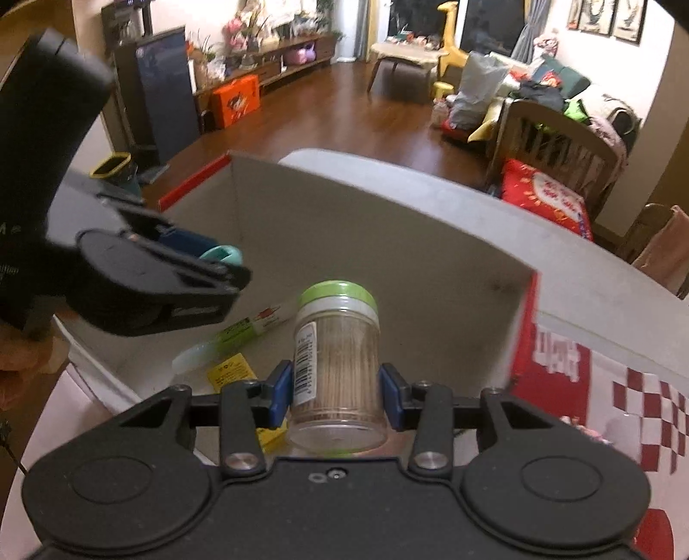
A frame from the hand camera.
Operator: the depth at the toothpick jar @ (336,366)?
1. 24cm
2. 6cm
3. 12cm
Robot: 3
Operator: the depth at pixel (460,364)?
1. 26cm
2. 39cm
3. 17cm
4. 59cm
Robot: 1
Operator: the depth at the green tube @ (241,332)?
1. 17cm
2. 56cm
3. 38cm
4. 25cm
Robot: 4
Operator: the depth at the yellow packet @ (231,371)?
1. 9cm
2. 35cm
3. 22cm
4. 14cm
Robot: 3
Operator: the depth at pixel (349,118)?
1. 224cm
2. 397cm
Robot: 1
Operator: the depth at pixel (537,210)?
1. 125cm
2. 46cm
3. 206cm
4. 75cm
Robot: 4
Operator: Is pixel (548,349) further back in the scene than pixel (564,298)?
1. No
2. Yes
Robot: 1
